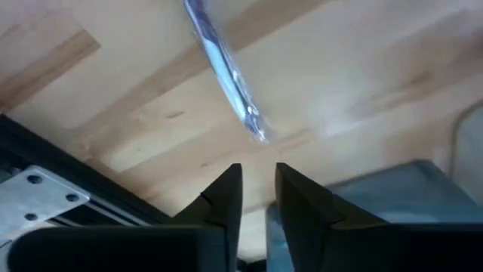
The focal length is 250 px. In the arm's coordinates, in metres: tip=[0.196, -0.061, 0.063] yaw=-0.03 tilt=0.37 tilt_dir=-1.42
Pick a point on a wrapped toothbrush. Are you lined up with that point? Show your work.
Wrapped toothbrush: at (223, 69)
Going straight down, the gripper lands at: (248, 87)
Gap right in the image ≈ -0.017 m
Gap up in the image ≈ 0.017 m
Image right, in the arm's axes = (cos(yaw), sin(yaw)) = (cos(-0.03), sin(-0.03)) = (1.000, -0.030)
Image up, in the arm's axes = (-sin(yaw), cos(yaw)) = (0.030, 1.000)
Move = gap right × image right + gap up × image up = -0.017 × (1.000, -0.030) + 0.017 × (0.030, 1.000) = (-0.016, 0.018) m
Goal = tip + move = (0.196, -0.061) + (-0.016, 0.018) = (0.180, -0.043) m
Length of the move = √((-0.016)² + 0.018²) = 0.024 m
Lined up (within 0.02 m)? 0.024 ≥ 0.02, so no
